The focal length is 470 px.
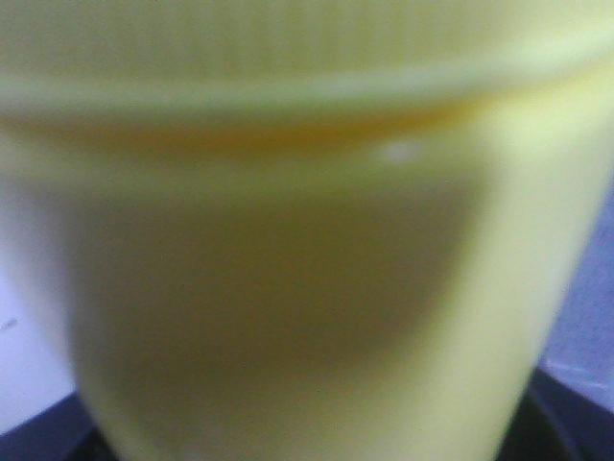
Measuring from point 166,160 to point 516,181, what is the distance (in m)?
0.111

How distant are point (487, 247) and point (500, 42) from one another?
93 mm

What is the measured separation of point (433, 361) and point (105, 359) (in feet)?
0.213

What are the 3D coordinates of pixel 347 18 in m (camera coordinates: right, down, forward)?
(0.014, -0.067, 0.158)

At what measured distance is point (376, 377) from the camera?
84 millimetres

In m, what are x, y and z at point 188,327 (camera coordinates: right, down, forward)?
(-0.023, 0.022, 0.096)

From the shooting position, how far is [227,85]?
0.503 ft

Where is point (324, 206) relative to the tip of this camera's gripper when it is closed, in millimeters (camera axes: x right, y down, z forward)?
(2, -35, 7)

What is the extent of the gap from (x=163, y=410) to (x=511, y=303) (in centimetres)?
10.4

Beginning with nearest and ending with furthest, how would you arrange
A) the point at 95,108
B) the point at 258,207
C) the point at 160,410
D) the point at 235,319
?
the point at 160,410, the point at 235,319, the point at 258,207, the point at 95,108

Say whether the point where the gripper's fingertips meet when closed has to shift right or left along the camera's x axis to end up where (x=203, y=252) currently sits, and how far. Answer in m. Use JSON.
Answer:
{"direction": "left", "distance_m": 0.027}

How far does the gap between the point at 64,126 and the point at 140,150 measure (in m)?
0.027

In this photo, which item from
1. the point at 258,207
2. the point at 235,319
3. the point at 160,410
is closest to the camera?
the point at 160,410

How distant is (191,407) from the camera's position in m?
0.070

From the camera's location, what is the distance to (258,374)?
85 mm

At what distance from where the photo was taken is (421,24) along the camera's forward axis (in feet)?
0.529

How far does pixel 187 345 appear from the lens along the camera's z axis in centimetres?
9.2

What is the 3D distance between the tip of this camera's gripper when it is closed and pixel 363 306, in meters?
0.025

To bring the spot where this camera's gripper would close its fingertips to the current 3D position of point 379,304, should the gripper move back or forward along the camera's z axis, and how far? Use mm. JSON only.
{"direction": "back", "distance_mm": 17}

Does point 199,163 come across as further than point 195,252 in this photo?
Yes

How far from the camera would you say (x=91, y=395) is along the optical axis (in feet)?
0.206

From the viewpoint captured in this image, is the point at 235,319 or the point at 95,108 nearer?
the point at 235,319

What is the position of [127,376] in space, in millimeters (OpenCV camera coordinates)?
(-27, 24, 72)

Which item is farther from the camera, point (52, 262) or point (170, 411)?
point (52, 262)

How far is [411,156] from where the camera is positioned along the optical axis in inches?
5.81

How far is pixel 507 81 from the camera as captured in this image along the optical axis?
0.206m

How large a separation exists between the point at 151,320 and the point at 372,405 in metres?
0.051
